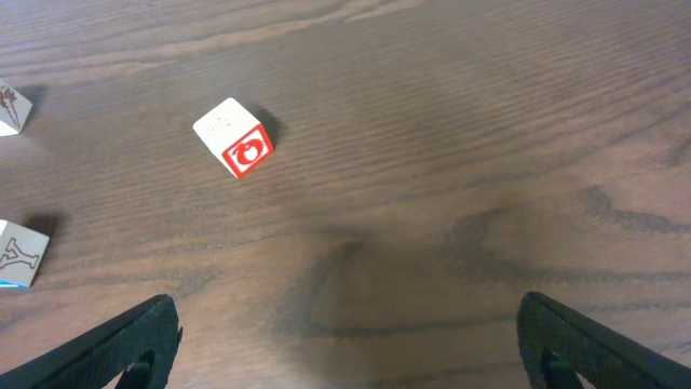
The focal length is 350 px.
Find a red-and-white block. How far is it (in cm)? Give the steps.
Position in the image: (231, 131)
Opposite edges: (213, 110), (258, 164)
Span in the image = √((258 - 213)² + (164 - 110)²) = 70 px
Actual span ≈ 4.1 cm
Depth = focal length · actual span / span in the image = 350 · 4.1 / 70 = 20.5 cm
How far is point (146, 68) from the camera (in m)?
0.276
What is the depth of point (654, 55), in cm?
22.8
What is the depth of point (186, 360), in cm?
17.4
